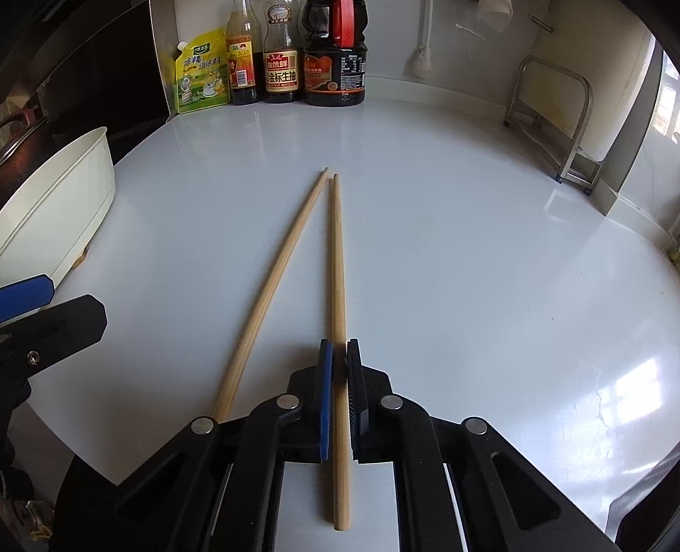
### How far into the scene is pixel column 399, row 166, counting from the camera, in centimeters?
around 24.6 cm

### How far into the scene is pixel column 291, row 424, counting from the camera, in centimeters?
around 7.0 cm

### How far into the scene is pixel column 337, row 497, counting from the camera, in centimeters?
around 8.6 cm

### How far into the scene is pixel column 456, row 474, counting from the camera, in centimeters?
around 5.6 cm

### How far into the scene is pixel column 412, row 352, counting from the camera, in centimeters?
around 13.1 cm

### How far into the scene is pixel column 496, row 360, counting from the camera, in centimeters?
around 12.7 cm

